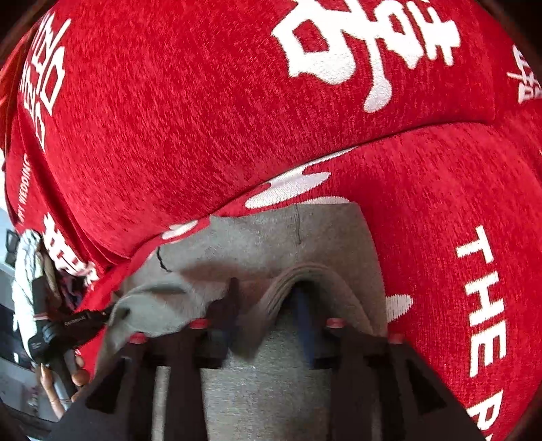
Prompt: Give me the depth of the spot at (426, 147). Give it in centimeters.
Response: about 15.6 centimetres

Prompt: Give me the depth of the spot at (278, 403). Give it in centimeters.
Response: about 9.4 centimetres

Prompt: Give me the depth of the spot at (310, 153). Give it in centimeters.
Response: about 20.3 centimetres

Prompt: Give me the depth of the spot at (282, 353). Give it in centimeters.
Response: about 11.4 centimetres

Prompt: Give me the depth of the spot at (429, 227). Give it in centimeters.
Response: about 12.5 centimetres

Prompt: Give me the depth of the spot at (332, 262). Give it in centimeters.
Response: about 13.8 centimetres

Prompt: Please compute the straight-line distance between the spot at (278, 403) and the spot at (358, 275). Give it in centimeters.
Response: about 9.6 centimetres

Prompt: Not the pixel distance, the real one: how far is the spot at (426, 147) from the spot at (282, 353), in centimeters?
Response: about 22.9 centimetres

